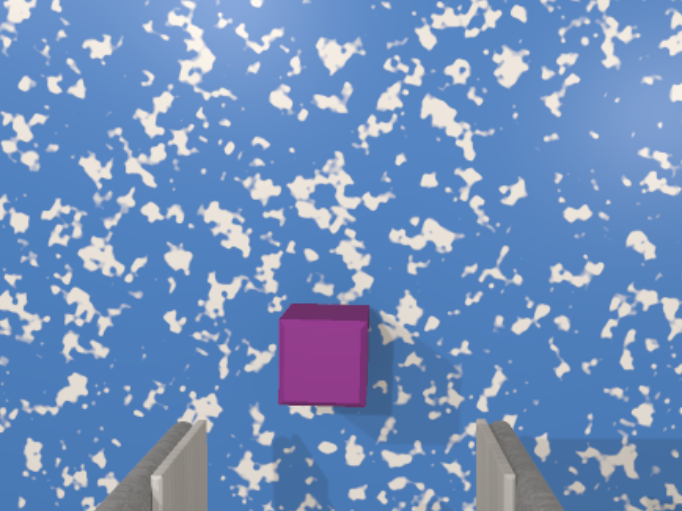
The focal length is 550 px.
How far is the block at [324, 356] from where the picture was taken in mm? Close to 127 mm.
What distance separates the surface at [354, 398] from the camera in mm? The depth is 128 mm.
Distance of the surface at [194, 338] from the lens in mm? Looks like 151 mm.
